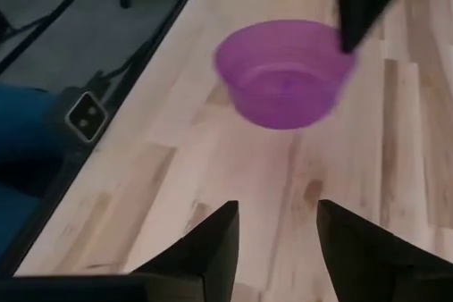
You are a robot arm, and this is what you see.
For the purple bowl, the width is 11.1 centimetres.
